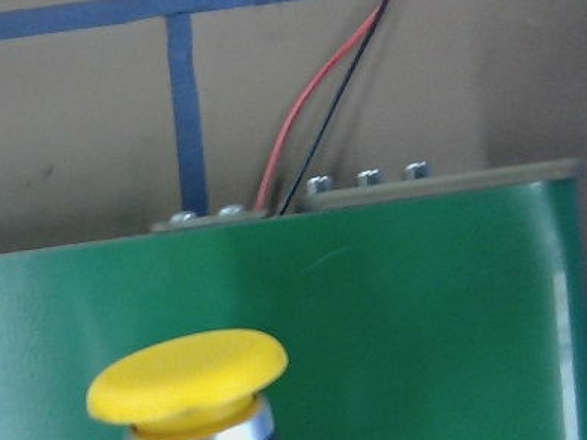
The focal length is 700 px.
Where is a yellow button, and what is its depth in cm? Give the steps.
Pixel: (185, 388)
Edges: (90, 412), (287, 363)
Apparent size = sqrt((287 - 90)^2 + (412 - 363)^2) = 203 px
Actual size: about 4.3 cm
Depth = focal length * actual size / apparent size = 700 * 4.3 / 203 = 14.8 cm
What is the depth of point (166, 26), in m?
0.27
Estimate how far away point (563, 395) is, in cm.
20.4
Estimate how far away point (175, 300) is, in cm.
20.3
